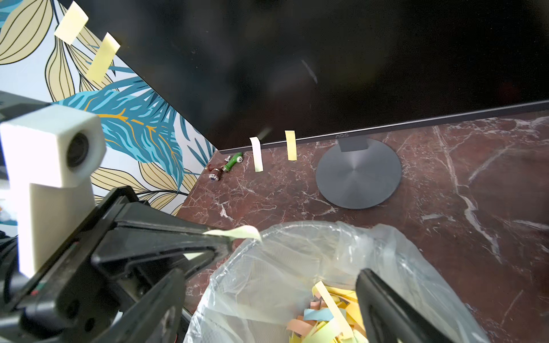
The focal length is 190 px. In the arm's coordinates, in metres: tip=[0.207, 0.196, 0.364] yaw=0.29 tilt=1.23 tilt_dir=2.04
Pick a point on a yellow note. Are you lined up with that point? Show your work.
Yellow note: at (109, 47)
Going straight down, the gripper lands at: (355, 328)
Offset right in the picture ~ -0.224 m
Offset up in the picture ~ 0.299 m
Picture right, in the arm's axes = (cos(yaw), sin(yaw)) = (cos(0.29), sin(0.29)) = (0.958, 0.286)
Picture up, in the arm's axes = (-sin(yaw), cos(yaw)) = (-0.286, 0.958)
Move = offset right * picture right + offset up * picture up = -0.224 * (0.958, 0.286) + 0.299 * (-0.286, 0.958) = (-0.300, 0.222) m
Target = tip + move = (0.207, 0.196) + (-0.300, 0.222) = (-0.093, 0.418) m
Length of the move = sqrt((-0.300)**2 + 0.222**2) = 0.373 m
Lined up (within 0.02 m)? 0.373 >= 0.02, so no
